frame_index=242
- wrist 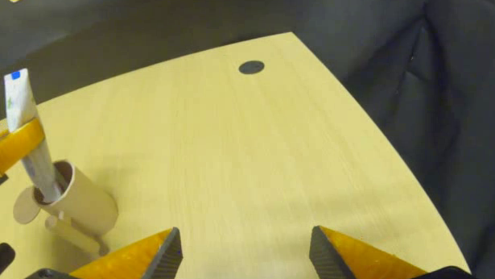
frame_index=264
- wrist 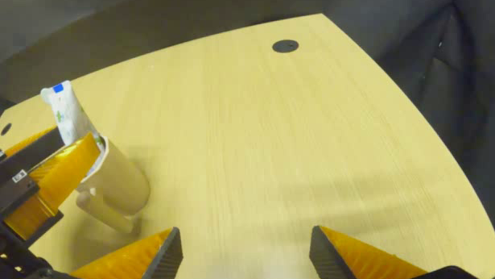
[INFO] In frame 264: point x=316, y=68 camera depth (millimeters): 449
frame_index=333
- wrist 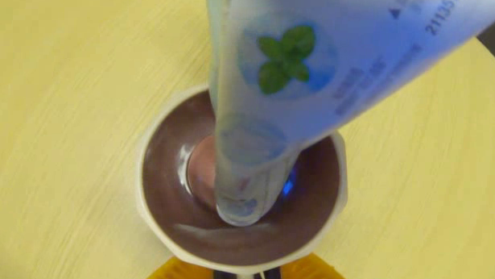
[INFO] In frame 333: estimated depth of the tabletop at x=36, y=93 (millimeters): 228
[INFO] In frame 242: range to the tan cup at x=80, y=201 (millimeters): 266
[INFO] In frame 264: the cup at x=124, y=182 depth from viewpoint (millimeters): 290
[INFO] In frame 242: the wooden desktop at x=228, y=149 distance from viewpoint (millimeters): 389
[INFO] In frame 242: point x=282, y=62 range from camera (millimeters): 541
